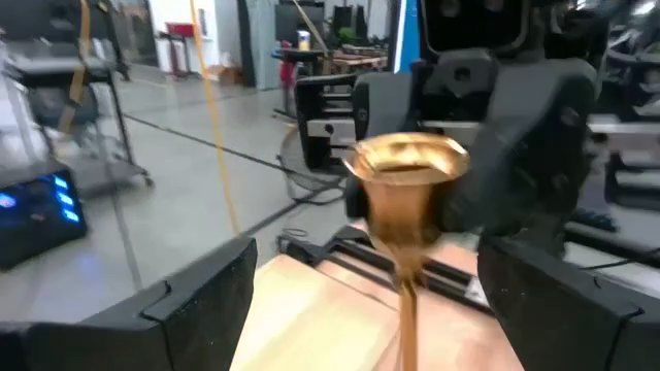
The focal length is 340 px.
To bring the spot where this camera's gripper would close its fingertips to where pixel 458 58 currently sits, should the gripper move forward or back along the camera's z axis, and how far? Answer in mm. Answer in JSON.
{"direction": "forward", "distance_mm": 43}

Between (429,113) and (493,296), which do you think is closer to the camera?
(493,296)

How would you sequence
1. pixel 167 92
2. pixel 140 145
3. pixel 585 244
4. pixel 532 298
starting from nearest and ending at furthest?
pixel 532 298 < pixel 585 244 < pixel 140 145 < pixel 167 92

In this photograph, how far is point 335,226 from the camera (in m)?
2.432

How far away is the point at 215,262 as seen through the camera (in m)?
0.086

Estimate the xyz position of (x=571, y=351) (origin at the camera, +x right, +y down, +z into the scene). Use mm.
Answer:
(50, 34, 69)

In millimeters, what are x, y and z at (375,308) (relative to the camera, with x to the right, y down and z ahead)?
(52, 144, 399)

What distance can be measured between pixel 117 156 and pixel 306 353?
3.520 m

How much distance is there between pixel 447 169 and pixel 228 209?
2.618m

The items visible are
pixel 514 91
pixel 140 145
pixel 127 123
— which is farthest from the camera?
pixel 127 123

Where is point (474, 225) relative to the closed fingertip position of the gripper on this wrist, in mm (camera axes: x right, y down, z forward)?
(30, -9, -15)

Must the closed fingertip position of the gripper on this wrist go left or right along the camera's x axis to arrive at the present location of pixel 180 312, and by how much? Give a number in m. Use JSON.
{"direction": "left", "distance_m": 0.040}

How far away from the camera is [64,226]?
2055mm

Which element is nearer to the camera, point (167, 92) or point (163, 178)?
point (163, 178)

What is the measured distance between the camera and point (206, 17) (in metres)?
6.462

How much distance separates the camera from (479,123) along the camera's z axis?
15.6 centimetres

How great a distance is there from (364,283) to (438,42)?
0.545 meters

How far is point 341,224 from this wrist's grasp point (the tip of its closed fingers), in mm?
2367

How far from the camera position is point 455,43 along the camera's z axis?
161 mm

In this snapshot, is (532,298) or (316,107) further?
(316,107)

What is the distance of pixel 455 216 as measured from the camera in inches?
3.54

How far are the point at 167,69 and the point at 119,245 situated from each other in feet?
18.625

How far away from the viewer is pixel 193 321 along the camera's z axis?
0.226 feet

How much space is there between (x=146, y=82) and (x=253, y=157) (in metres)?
4.507

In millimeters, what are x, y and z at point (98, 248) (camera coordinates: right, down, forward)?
(-1455, 373, 2052)

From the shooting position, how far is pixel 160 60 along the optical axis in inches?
258.52

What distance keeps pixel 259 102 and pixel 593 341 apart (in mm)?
6114
